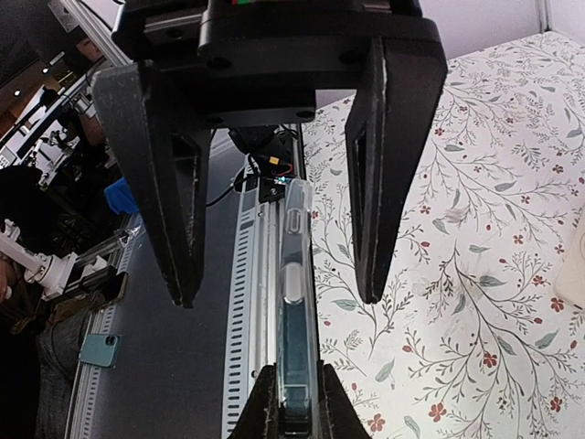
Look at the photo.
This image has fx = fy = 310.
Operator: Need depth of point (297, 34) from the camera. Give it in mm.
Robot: 72 mm
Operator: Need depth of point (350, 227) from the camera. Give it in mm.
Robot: 440 mm
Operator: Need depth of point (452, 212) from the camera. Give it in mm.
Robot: 371 mm
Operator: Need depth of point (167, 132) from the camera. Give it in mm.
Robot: 88 mm
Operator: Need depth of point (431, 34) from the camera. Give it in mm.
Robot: 71 mm
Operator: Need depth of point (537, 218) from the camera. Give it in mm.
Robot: 302 mm
